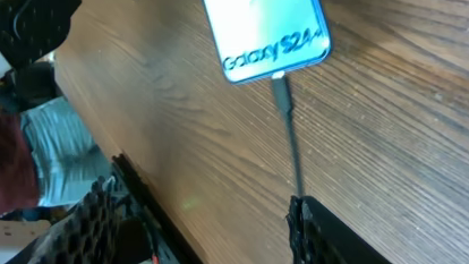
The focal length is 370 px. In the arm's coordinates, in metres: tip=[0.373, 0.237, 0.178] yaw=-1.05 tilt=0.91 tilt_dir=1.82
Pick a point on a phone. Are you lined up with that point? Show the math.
Phone: pixel (262, 2)
Going straight down, the gripper lands at: (464, 98)
Error right in the image: about -0.080 m
Error up in the image: about 0.052 m
Image right, in the arm's axes = (cos(yaw), sin(yaw)) = (cos(-1.05), sin(-1.05)) = (0.498, -0.867)
Image up, in the arm's axes = (-sin(yaw), cos(yaw)) = (0.867, 0.498)
Move = error right * image right + error up * image up = -0.080 * (0.498, -0.867) + 0.052 * (0.867, 0.498) = (0.005, 0.095) m
New position = tip + move = (0.373, 0.237) + (0.005, 0.095) = (0.378, 0.332) m
Distance to move = sqrt(0.005^2 + 0.095^2) = 0.095 m
Lined up (within 0.02 m)? 0.095 >= 0.02, so no
